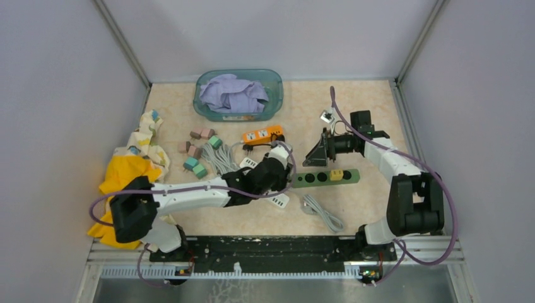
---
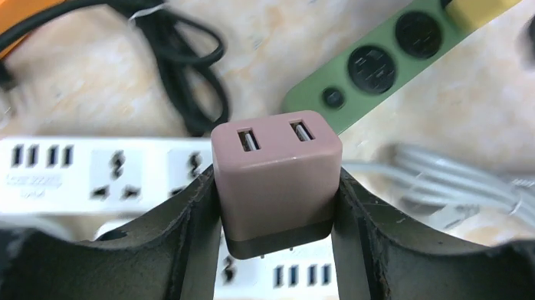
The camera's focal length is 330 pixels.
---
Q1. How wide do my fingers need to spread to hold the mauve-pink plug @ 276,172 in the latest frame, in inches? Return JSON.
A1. {"result_in": 1.5}

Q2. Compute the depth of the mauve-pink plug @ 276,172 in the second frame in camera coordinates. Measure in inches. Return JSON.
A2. {"result_in": 3.9}

